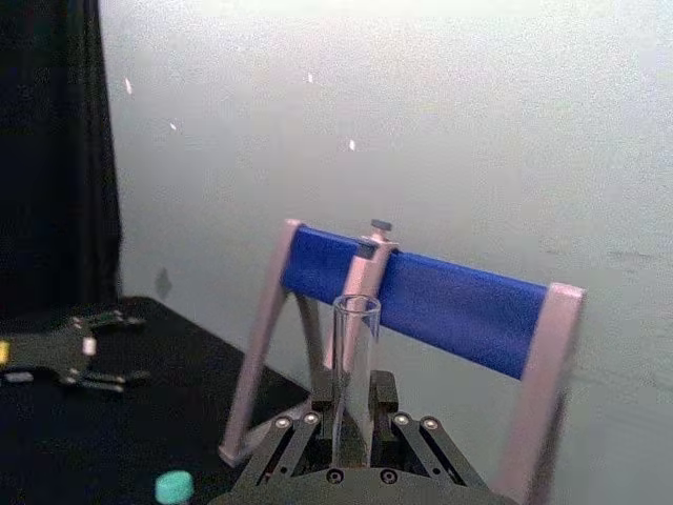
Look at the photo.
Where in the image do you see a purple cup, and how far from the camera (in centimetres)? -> There isn't a purple cup in this view.
